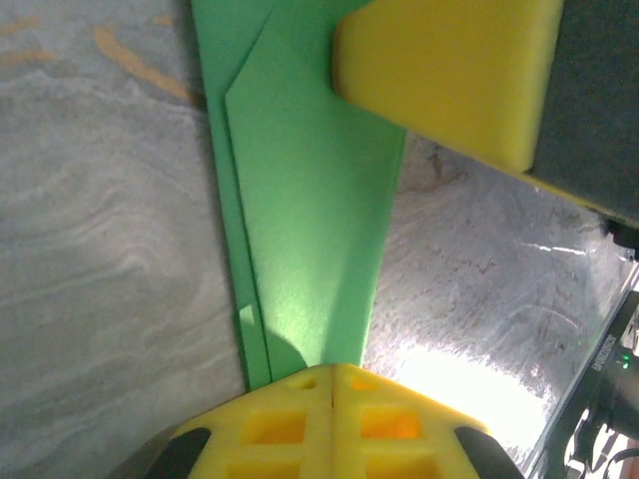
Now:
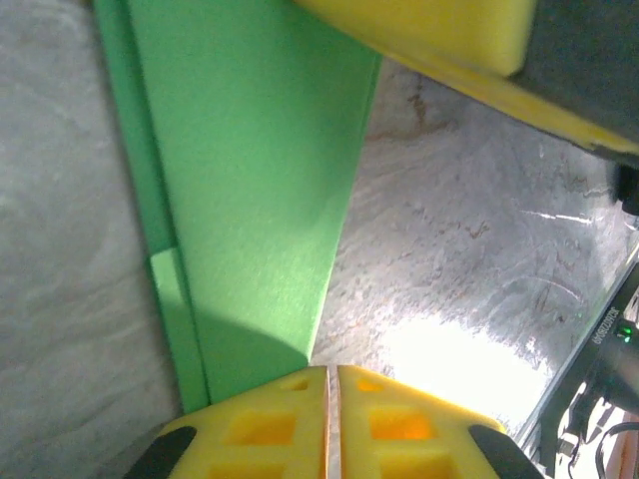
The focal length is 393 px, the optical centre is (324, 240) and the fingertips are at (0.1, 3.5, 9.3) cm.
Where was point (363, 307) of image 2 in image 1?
[391, 338]
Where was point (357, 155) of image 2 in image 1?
[390, 209]
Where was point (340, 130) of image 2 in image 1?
[375, 187]
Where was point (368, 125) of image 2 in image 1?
[398, 184]
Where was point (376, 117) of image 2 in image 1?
[403, 175]
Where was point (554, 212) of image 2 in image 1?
[551, 245]
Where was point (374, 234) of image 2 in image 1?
[401, 273]
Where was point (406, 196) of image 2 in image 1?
[426, 239]
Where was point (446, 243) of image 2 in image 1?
[460, 279]
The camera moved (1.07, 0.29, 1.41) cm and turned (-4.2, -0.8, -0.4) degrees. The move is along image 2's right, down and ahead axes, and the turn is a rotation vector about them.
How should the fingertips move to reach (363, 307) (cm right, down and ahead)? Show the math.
Match in image 1: (391, 338)
Lens distortion: small
Without the rotation = (391, 338) rotated by (4.2, 0.8, 0.4) degrees = (395, 309)
Shift in x = 395 - 363 = 32 px
Pixels from centre = 395 - 324 = 71 px
Depth = (focal length * move right - pixels from centre * move ahead) / shift = (393 * 1.07 - 71 * 1.41) / 32 = (420.51 - 100.11) / 32 = 320.4 / 32 = 10.0 cm
Right of the camera = (x - centre x) * depth / focal length = (363 - 324) * 10.0 / 393 = 1.0 cm
Down from the camera = (y - centre y) * depth / focal length = (307 - 240) * 10.0 / 393 = 1.7 cm
From the fingertips = (right, down, depth) - fingertips = (1.0, 1.7, 10.0) - (0.1, 3.5, 9.3) = (0.9, -1.8, 0.7) cm
Is that point where the fingertips would close? maybe
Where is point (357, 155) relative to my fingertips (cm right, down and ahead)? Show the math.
Match in image 1: (390, 209)
Lens distortion: small
Without the rotation = (390, 209) rotated by (4.2, 0.8, 0.4) degrees = (397, 180)
Shift in x = 397 - 357 = 40 px
Pixels from centre = 397 - 324 = 73 px
Depth = (focal length * move right - pixels from centre * move ahead) / shift = (393 * 1.07 - 73 * 1.41) / 40 = (420.51 - 102.93) / 40 = 317.58 / 40 = 7.9 cm
Right of the camera = (x - centre x) * depth / focal length = (357 - 324) * 7.9 / 393 = 0.7 cm
Down from the camera = (y - centre y) * depth / focal length = (155 - 240) * 7.9 / 393 = -1.7 cm
From the fingertips = (right, down, depth) - fingertips = (0.7, -1.7, 7.9) - (0.1, 3.5, 9.3) = (0.6, -5.2, -1.4) cm
Is that point where the fingertips would close? no
